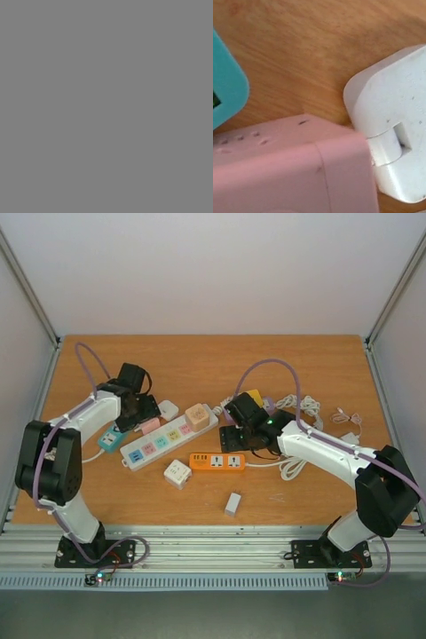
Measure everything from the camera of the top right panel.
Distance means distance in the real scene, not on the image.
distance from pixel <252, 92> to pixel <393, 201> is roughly 0.094 metres
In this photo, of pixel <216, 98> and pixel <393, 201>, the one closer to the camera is pixel <216, 98>.
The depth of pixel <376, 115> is 0.140 metres.
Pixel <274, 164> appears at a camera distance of 0.086 metres.
